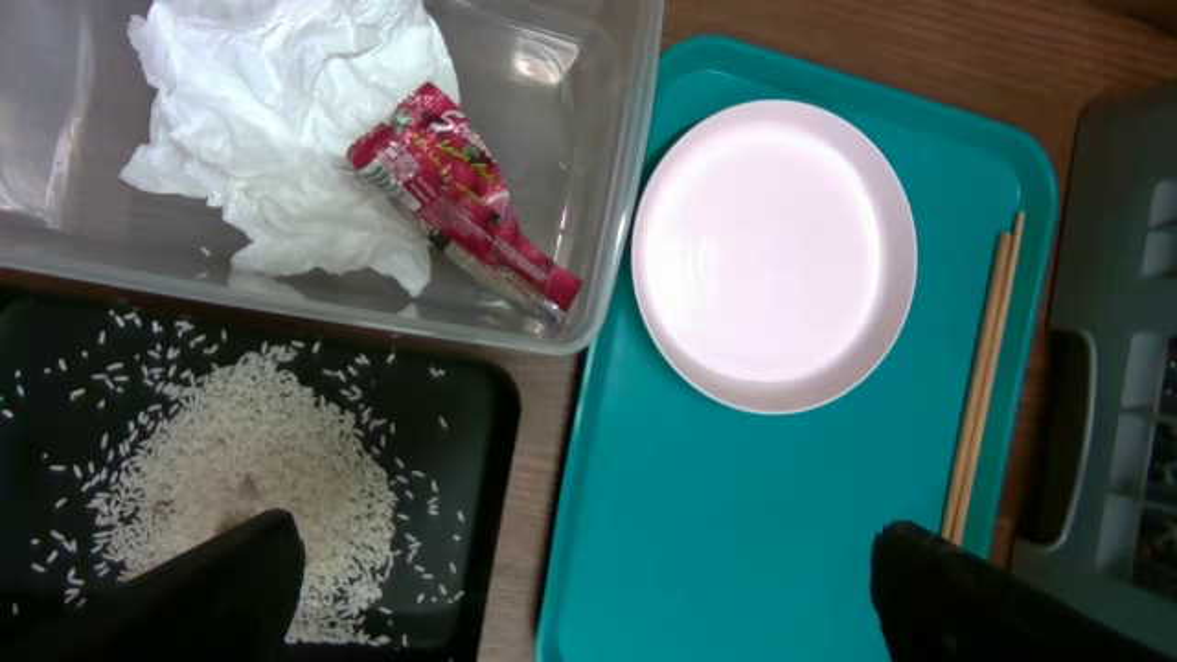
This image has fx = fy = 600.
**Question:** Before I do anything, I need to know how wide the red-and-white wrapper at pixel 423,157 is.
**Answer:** That'd be about 4.5 cm.

